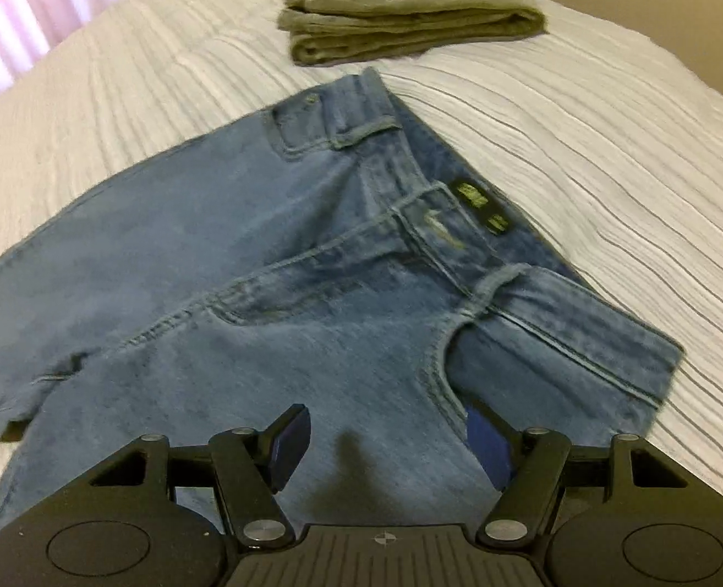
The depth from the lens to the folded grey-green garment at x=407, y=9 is 34 cm.
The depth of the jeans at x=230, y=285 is 23 cm.
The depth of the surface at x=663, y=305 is 19 cm.
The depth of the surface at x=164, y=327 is 21 cm.
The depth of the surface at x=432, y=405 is 18 cm.
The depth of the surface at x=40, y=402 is 21 cm.
